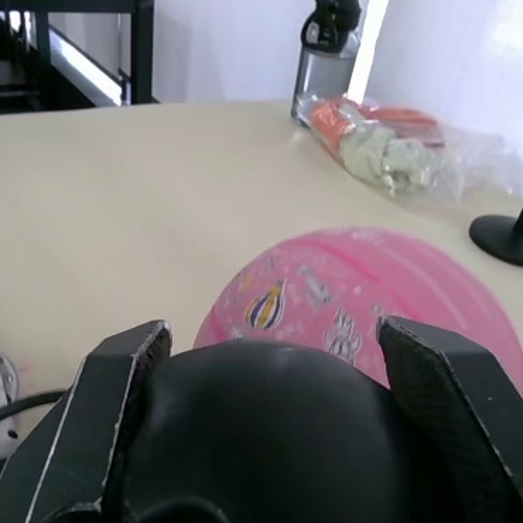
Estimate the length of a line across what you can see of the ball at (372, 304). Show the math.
Actual size ≈ 14.0 cm
Edge pixels: (234, 277), (514, 333)
Size in the image = √((514 − 234)² + (333 − 277)²) = 286 px
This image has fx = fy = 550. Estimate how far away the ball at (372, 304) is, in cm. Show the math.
Depth = focal length × actual size ÷ size in the image = 550 × 14.0 ÷ 286 = 26.9 cm
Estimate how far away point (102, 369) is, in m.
0.075
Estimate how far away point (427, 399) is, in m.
0.075
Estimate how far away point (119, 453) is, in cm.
6.5
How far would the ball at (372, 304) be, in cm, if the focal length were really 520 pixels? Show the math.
Depth = focal length × actual size ÷ size in the image = 520 × 14.0 ÷ 286 = 25.5 cm
